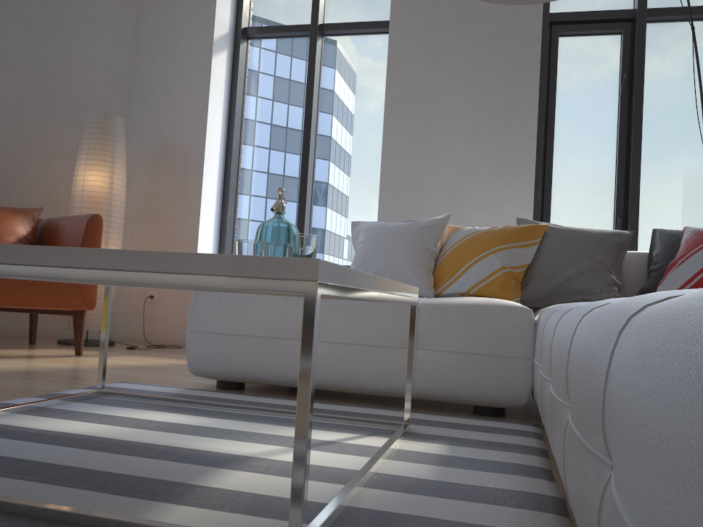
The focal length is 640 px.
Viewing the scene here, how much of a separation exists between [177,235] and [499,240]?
2574 millimetres

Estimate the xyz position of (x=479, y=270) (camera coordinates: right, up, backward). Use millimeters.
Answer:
(572, -29, -2885)

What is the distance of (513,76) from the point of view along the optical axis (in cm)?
417

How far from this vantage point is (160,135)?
4.74 metres

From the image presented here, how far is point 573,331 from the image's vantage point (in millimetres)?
1085

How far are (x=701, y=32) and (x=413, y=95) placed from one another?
1.99 metres

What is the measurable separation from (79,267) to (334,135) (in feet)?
13.2

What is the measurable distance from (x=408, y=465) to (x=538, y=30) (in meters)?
3.47

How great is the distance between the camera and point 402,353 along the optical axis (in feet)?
7.75

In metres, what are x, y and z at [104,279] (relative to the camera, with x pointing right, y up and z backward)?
(-0.39, -0.03, -1.02)

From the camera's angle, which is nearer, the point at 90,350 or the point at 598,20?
the point at 90,350

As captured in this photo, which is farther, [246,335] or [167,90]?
[167,90]

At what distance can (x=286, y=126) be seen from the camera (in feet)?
16.5

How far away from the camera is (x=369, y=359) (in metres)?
2.38

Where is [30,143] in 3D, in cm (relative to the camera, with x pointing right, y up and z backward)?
(-223, 83, -447)

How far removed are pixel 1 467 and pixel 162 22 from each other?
4.22 metres

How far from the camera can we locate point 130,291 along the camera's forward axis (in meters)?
4.70

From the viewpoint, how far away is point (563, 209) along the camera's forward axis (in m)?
4.48

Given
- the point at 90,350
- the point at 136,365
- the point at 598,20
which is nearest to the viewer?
the point at 136,365

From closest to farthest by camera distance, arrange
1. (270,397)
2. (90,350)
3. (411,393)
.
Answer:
(411,393), (270,397), (90,350)

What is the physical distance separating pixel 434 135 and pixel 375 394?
7.61 ft

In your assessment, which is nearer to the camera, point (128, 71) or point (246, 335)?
point (246, 335)

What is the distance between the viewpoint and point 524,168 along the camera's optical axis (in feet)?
13.5
